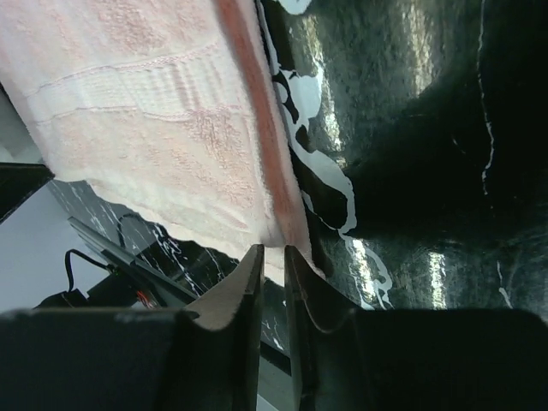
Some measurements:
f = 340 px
For the fingertips to be even with the pink terry towel at [143, 98], the arm must advance 6.2cm.
The side of the gripper that the pink terry towel at [143, 98] is on is the left.
